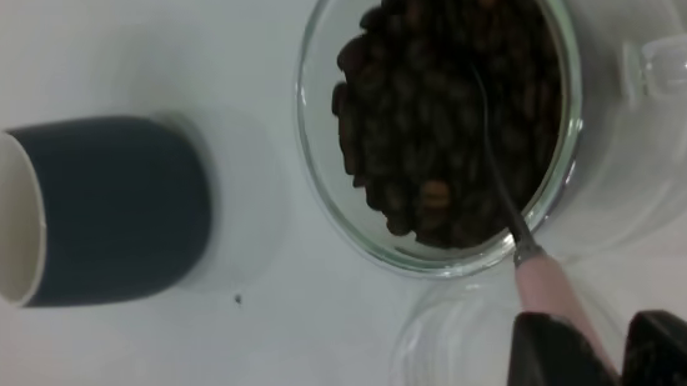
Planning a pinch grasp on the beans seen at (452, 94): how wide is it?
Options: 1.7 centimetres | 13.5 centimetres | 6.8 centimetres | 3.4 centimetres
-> 6.8 centimetres
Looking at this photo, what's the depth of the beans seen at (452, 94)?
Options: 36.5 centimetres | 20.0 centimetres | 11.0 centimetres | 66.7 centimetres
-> 20.0 centimetres
